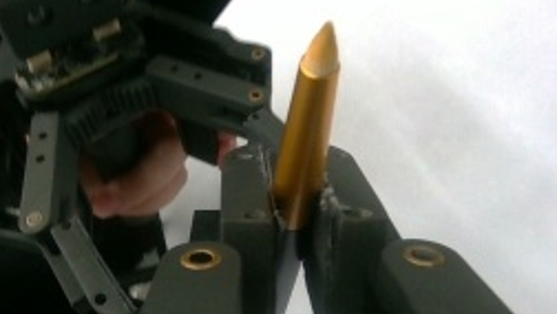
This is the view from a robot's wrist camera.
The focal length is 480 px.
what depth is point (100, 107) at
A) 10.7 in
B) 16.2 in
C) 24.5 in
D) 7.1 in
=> D
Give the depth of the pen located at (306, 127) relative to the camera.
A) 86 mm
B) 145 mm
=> A
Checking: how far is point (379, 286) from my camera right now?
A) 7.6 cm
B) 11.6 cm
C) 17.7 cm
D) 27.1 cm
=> A
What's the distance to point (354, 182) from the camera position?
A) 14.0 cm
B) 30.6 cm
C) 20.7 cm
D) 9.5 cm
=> D
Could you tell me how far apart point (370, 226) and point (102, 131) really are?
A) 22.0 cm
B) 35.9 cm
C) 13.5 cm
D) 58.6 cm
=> C
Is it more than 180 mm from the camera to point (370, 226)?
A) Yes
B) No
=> B
